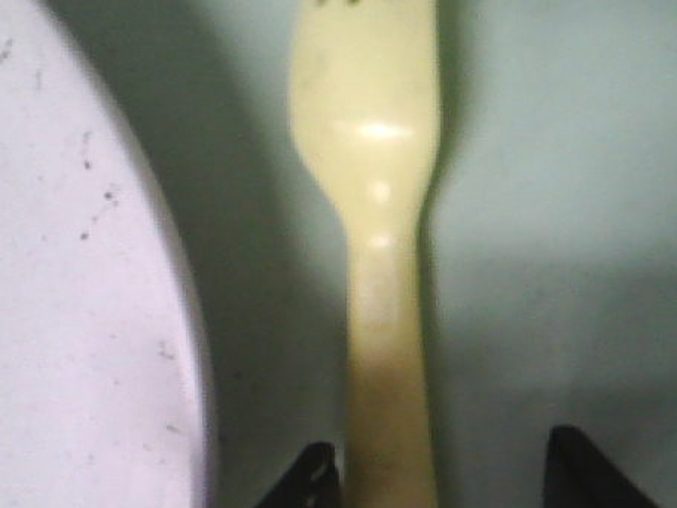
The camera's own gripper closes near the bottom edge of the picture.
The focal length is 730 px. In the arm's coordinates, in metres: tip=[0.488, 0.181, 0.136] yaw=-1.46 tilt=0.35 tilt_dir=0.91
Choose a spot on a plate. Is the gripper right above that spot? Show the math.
Plate: at (88, 413)
Spot straight below the gripper: (468, 469)
Offset right in the picture ≈ -0.066 m
Offset up in the picture ≈ 0.009 m
Picture right, in the arm's axes = (cos(yaw), sin(yaw)) = (cos(-1.46), sin(-1.46)) = (0.111, -0.994)
Picture up, in the arm's axes = (-sin(yaw), cos(yaw)) = (0.994, 0.111)
Move = offset right × picture right + offset up × picture up = -0.066 × (0.111, -0.994) + 0.009 × (0.994, 0.111) = (0.002, 0.067) m
Goal = tip + move = (0.488, 0.181) + (0.002, 0.067) = (0.490, 0.248) m
Length of the move = √(0.002² + 0.067²) = 0.067 m
Lined up (within 0.02 m)? 0.067 ≥ 0.02, so no
